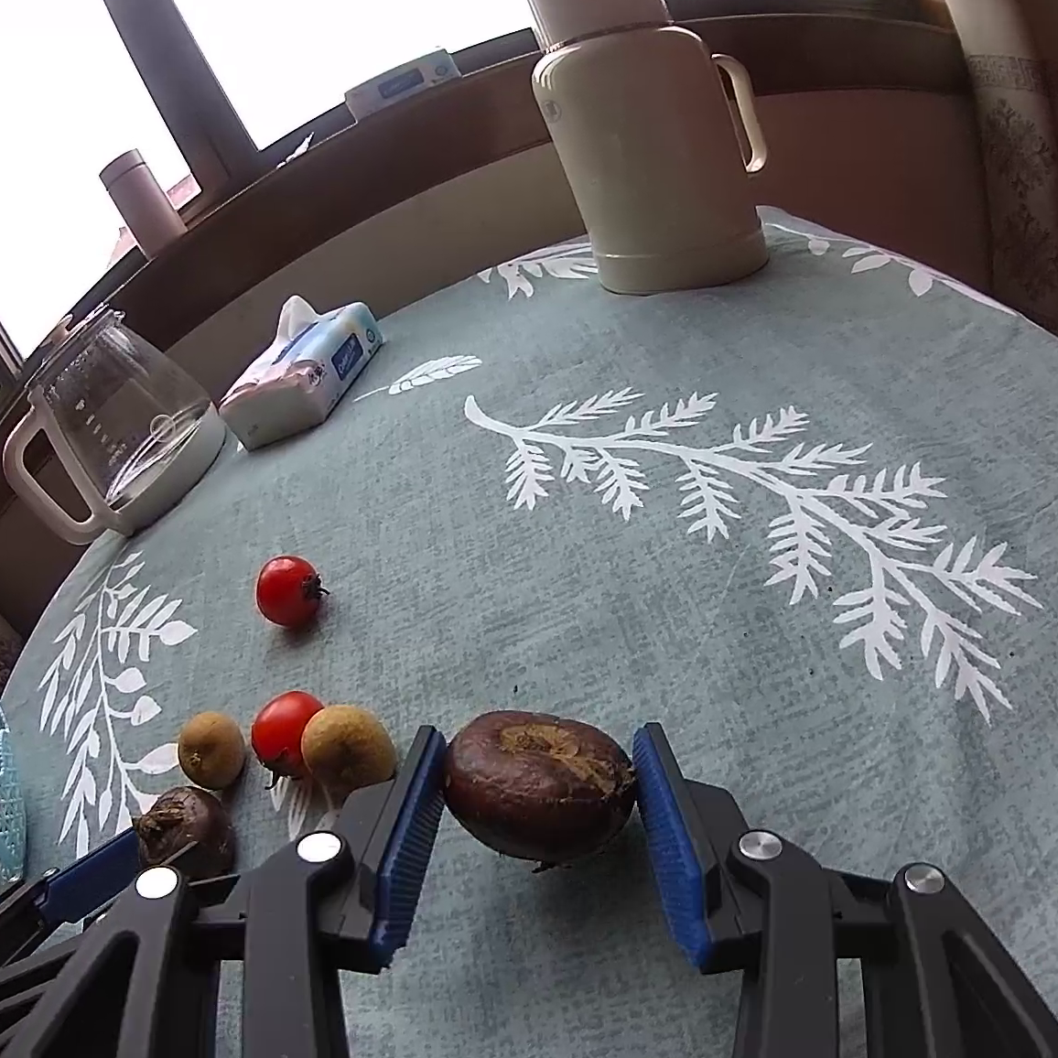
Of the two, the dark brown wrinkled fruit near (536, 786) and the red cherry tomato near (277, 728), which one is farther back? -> red cherry tomato
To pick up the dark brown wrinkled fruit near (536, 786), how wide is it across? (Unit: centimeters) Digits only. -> 3.7
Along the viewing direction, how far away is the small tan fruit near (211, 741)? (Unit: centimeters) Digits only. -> 17.0
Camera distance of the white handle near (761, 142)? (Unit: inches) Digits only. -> 11.2
